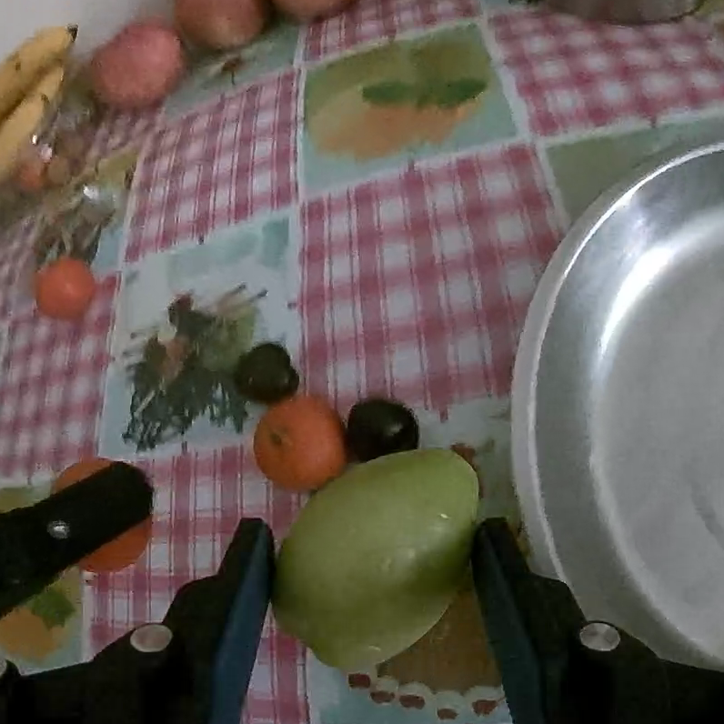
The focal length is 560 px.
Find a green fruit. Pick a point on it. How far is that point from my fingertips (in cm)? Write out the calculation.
Where the fingertips would meet: pixel (372, 543), depth ~ 12.9 cm
Green fruit: pixel (372, 558), depth ~ 10.3 cm
Forward = object depth - fingertip depth = 10.3 - 12.9 = -2.6 cm
Right of the fingertips ~ 0.0 cm
Down from the fingertips ~ -0.4 cm
Straight-line distance = sqrt(forward**2 + right**2 + down**2) = sqrt((-2.6)**2 + 0.0**2 + (-0.4)**2) = 2.6 cm
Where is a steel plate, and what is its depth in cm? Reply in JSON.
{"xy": [721, 452], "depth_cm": 16.7}
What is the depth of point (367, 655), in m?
0.106
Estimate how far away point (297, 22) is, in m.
0.353
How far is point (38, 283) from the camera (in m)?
0.291
